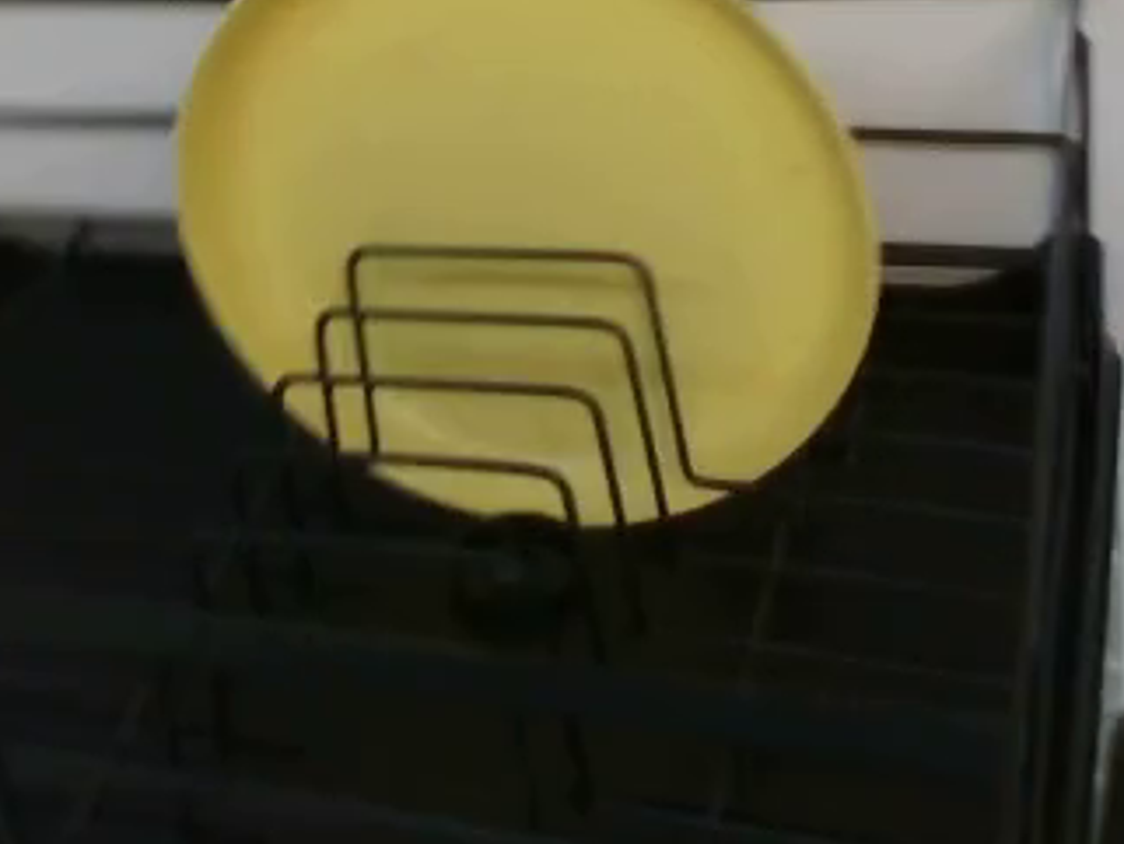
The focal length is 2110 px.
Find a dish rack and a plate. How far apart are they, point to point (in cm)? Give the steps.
Dish rack: pixel (593, 817), depth: about 48.6 cm
Plate: pixel (512, 134), depth: about 55.9 cm
Difference across the image: about 16.2 cm
Depth difference = 55.9 - 48.6 = 7.3 cm
Total distance = sqrt(difference across the image^2 + depth difference^2) = sqrt(16.2^2 + 7.3^2) = 17.8 cm
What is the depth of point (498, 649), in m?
0.54
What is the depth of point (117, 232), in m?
0.74
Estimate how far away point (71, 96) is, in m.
0.72
